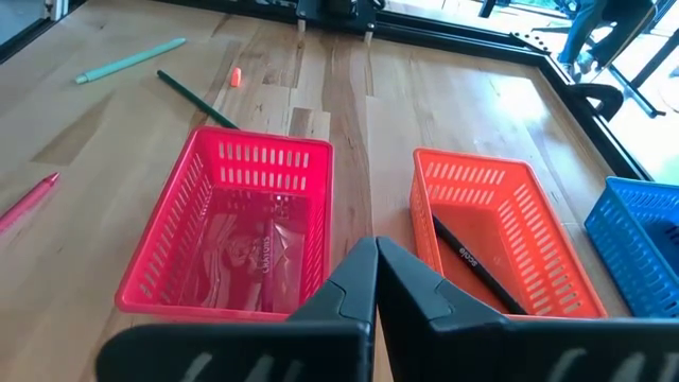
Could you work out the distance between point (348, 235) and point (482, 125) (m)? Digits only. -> 0.263
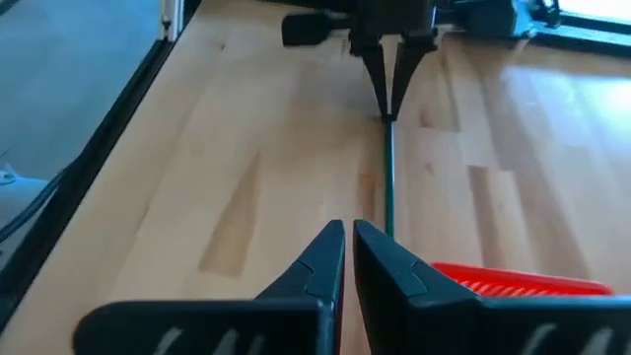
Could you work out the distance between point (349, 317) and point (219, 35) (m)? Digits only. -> 0.326
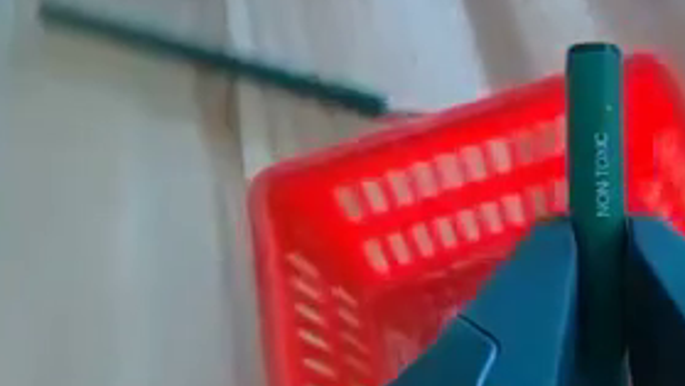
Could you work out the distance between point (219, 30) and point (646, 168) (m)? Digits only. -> 0.182
